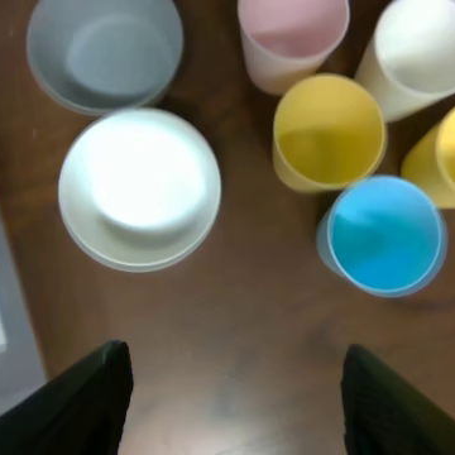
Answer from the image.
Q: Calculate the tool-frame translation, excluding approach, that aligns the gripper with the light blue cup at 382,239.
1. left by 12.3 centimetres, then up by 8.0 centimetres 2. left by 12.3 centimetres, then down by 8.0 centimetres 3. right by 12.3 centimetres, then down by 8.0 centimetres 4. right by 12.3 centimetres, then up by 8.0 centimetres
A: 3.
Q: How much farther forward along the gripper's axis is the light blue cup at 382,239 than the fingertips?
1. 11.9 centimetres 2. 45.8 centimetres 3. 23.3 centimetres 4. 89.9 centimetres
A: 3.
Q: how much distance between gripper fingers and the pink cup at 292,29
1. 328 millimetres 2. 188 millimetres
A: 1.
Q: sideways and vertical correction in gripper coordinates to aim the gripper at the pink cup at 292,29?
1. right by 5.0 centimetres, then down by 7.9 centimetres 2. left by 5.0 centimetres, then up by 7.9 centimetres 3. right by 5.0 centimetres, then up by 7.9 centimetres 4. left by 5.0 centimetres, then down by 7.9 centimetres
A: 3.
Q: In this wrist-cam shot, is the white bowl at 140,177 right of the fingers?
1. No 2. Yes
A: 1.
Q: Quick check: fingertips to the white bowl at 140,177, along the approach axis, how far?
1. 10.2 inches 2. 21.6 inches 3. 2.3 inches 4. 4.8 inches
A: 1.
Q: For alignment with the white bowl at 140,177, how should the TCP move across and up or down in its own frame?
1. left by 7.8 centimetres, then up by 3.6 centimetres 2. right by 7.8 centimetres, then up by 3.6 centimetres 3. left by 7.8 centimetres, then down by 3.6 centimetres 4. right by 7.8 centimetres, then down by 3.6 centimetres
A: 3.
